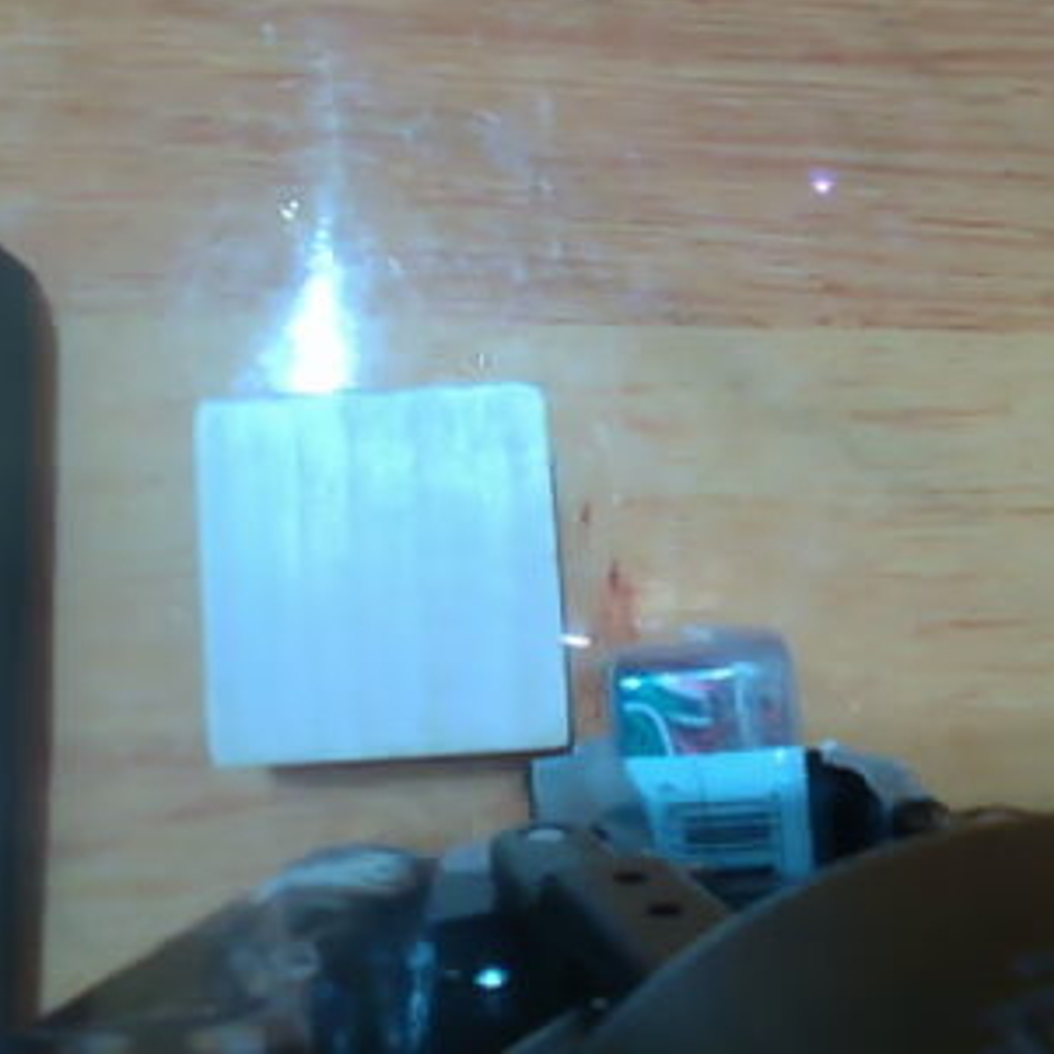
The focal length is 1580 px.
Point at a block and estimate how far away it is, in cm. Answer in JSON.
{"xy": [383, 593], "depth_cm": 21.2}
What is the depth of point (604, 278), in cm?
26.8
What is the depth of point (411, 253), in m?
0.268
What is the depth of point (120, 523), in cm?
26.4
